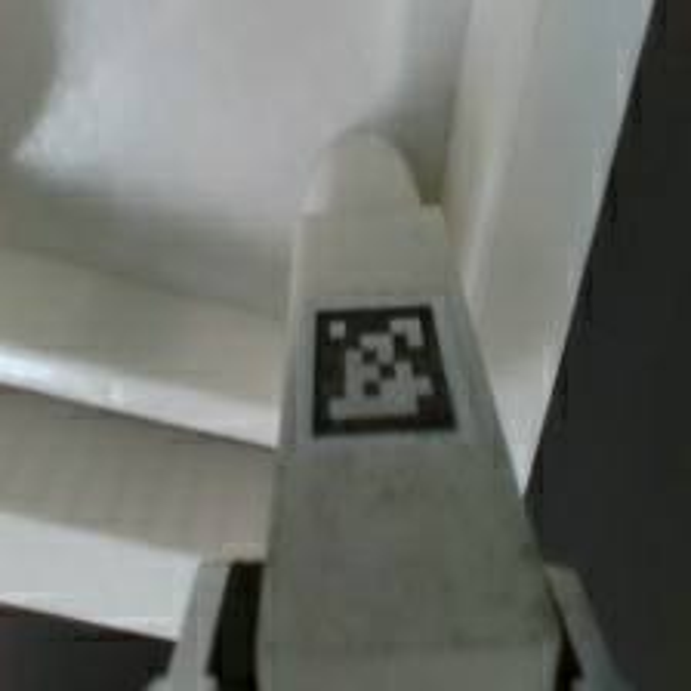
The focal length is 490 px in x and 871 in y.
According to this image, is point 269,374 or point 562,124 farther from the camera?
point 269,374

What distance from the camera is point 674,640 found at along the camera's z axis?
18.6 centimetres

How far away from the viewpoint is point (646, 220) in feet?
0.45

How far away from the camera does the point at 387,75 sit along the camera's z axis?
0.12 metres

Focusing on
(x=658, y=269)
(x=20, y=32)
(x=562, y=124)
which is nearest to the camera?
(x=562, y=124)

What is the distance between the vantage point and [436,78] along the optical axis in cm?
12.4

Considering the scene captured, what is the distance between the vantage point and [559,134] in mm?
101

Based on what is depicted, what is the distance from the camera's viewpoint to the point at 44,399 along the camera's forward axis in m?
0.14

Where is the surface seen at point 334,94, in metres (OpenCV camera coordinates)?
(-0.004, -0.036, 0.125)

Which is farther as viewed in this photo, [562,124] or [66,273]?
[66,273]

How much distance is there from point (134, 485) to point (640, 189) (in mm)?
147

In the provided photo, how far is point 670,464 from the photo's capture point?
0.531ft

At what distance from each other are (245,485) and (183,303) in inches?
1.35

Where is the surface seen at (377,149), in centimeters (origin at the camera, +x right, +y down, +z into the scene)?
(0.7, -2.7, 12.3)

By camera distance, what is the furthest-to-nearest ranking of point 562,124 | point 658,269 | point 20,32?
point 658,269
point 20,32
point 562,124

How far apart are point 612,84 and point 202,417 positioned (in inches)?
3.97

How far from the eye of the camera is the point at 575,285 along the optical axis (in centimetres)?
11.1

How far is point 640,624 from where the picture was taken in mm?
183

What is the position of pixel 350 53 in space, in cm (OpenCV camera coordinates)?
(0.0, -4.0, 12.3)

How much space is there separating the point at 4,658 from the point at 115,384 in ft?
0.38

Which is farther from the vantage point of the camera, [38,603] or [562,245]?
[38,603]

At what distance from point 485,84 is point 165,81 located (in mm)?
79

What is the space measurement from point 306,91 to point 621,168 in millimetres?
86
